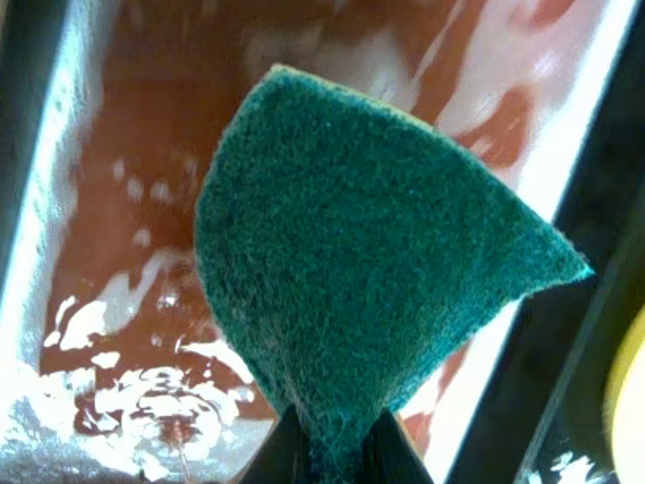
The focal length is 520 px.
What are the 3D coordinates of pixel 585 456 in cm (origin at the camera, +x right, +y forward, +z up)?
(13.2, 25.0, -10.7)

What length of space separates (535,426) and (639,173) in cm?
9.8

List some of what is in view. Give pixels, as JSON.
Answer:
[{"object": "sponge", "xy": [364, 236]}]

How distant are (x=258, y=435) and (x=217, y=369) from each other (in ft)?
0.105

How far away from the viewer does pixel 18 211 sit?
142 millimetres

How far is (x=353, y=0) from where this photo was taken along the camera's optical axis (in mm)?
158

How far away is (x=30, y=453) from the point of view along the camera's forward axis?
16.3 centimetres

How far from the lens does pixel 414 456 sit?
0.234 ft

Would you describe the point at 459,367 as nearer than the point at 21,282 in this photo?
No

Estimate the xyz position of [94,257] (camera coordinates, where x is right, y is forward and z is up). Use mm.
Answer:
(-68, 154, -5)

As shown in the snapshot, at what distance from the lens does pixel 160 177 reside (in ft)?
0.507

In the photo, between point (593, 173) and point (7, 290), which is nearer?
point (7, 290)

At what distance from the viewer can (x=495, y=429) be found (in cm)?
20.0

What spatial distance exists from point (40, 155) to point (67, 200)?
14 mm

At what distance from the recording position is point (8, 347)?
153mm

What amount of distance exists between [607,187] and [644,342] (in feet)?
0.296

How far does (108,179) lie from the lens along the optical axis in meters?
0.150
